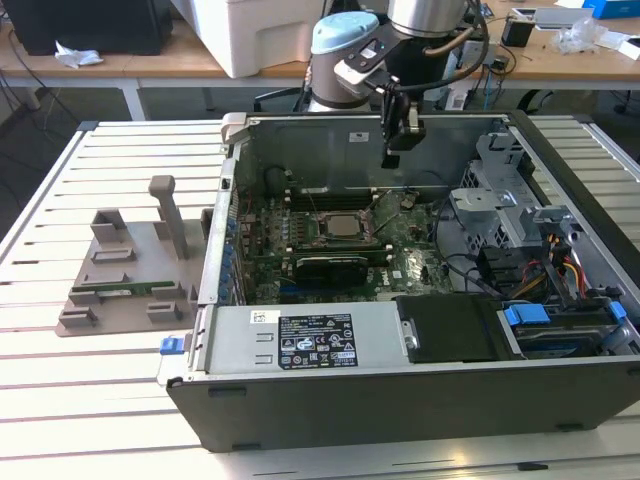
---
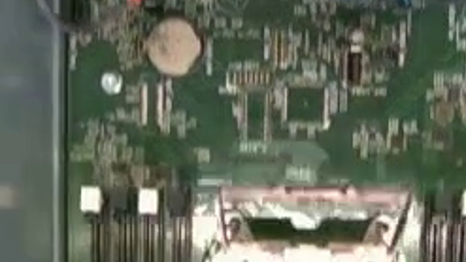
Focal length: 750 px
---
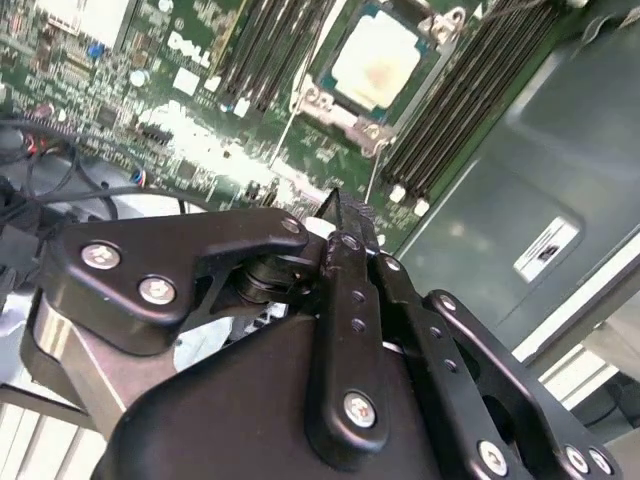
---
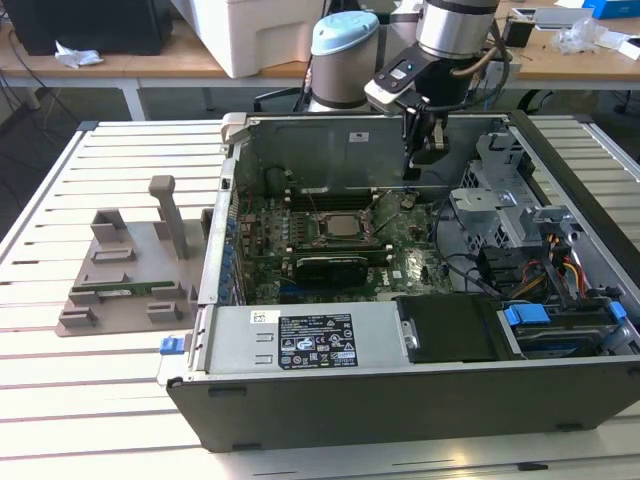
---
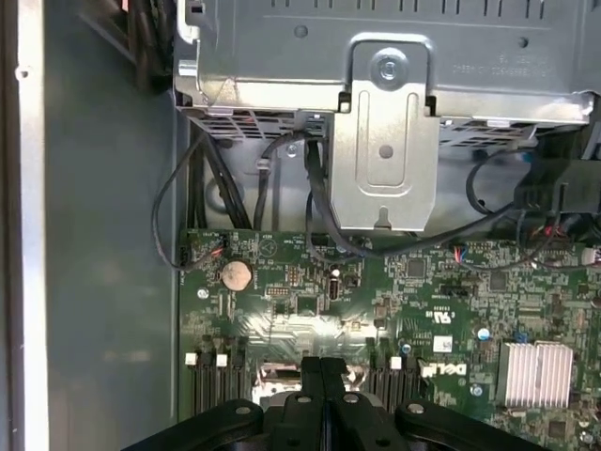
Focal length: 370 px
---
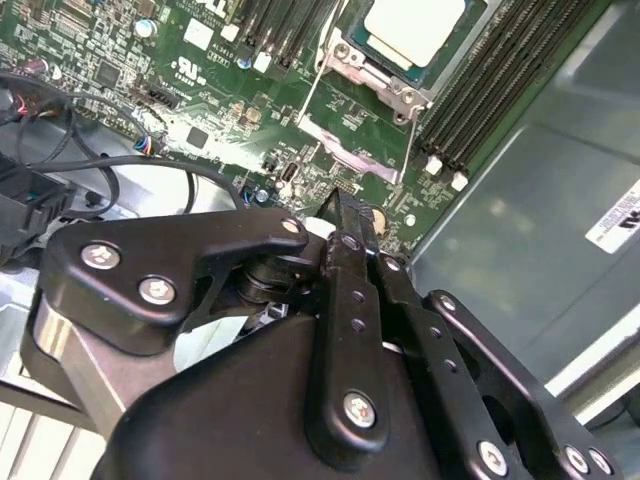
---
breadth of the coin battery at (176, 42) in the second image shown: 2.0 cm
